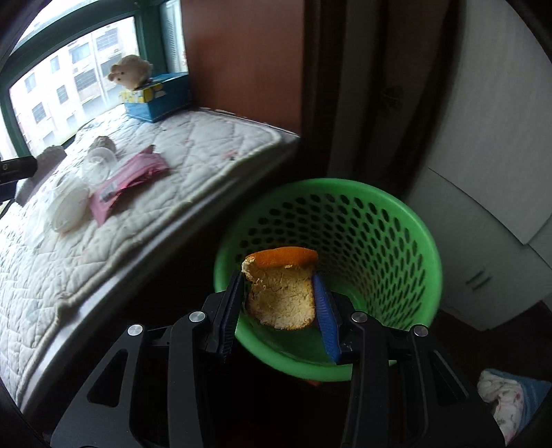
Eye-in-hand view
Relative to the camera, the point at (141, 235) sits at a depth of 0.192 meters.
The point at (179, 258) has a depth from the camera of 0.222 meters.
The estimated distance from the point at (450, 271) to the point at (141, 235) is 0.769 meters.
